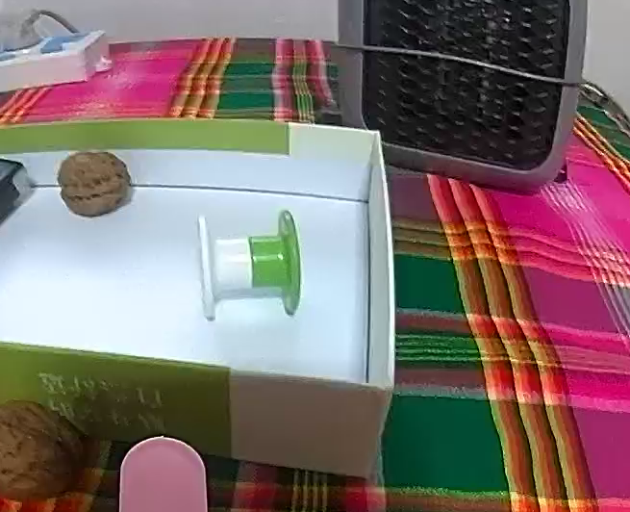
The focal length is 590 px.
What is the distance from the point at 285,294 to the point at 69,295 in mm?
80

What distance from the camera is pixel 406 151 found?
0.284 metres

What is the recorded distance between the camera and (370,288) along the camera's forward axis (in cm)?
20.6

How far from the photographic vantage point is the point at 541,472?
15.6 centimetres

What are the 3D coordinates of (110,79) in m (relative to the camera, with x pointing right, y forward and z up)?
(-0.145, 0.422, 0.141)

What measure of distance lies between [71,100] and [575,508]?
1.250ft

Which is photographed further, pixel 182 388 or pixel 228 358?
pixel 228 358

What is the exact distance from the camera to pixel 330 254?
0.752 ft

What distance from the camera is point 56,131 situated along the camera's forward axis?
250 millimetres

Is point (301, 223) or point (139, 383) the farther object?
point (301, 223)

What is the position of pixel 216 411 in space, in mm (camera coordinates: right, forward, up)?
(-23, 137, -37)

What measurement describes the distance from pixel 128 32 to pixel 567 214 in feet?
1.537

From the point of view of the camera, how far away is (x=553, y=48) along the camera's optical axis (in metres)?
0.244

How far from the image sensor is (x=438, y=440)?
0.530 ft

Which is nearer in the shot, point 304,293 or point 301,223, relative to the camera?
point 304,293

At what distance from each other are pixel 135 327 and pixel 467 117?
0.590 feet

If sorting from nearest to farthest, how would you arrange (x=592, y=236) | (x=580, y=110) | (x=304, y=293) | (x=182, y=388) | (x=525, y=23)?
1. (x=182, y=388)
2. (x=304, y=293)
3. (x=525, y=23)
4. (x=592, y=236)
5. (x=580, y=110)

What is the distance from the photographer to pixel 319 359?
7.19 inches

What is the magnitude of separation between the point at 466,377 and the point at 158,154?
15.9 centimetres

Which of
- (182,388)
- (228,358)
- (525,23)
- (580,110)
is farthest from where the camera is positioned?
(580,110)

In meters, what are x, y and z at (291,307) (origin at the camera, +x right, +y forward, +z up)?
(-0.008, 0.192, -0.017)

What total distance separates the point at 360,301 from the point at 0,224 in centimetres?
16.0

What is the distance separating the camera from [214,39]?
517mm
